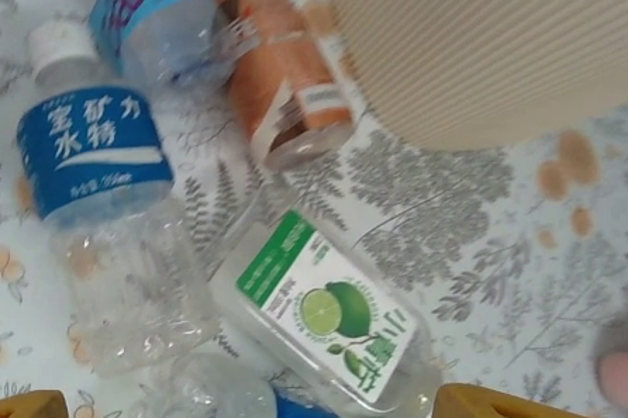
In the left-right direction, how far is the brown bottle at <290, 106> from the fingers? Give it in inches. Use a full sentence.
The left/right displacement of the brown bottle relative to the tool tip is 0.9 in right.
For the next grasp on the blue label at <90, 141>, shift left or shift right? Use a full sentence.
To reach the blue label at <90, 141>, the hand has to go left.
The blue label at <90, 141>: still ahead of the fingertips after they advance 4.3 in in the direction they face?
yes
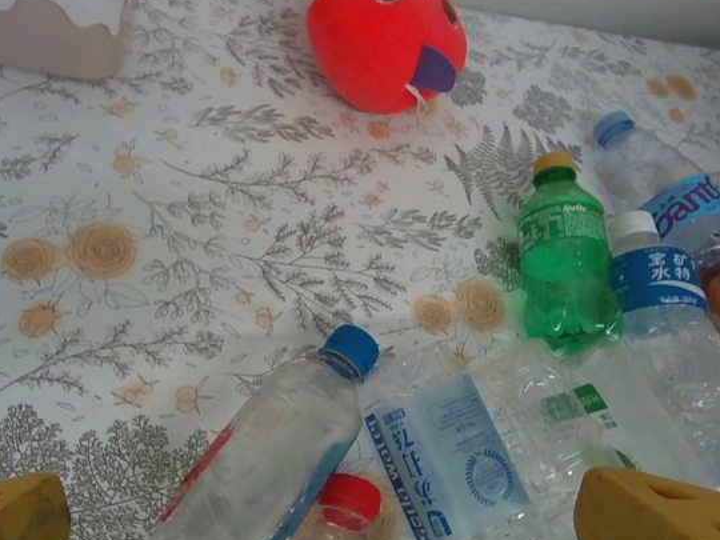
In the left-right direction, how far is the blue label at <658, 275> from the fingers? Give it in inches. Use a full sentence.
The left/right displacement of the blue label at <658, 275> relative to the tool tip is 9.4 in right.
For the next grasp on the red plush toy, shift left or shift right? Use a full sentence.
To reach the red plush toy, the hand has to go right.
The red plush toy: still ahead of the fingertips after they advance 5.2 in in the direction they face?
yes
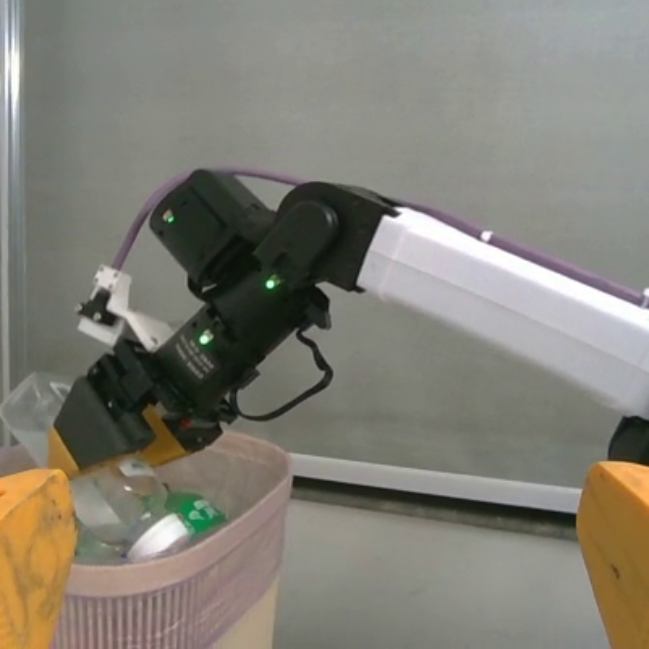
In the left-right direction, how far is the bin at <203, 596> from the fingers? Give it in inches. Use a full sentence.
The left/right displacement of the bin relative to the tool tip is 3.2 in left.
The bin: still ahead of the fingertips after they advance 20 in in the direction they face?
no
